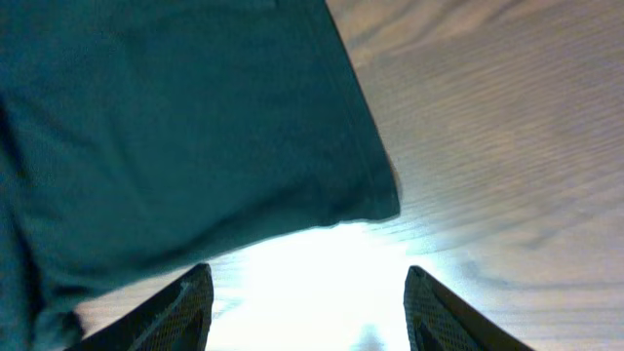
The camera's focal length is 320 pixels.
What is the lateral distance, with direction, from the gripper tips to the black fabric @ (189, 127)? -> left by 10.6 cm
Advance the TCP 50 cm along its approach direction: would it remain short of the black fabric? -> no
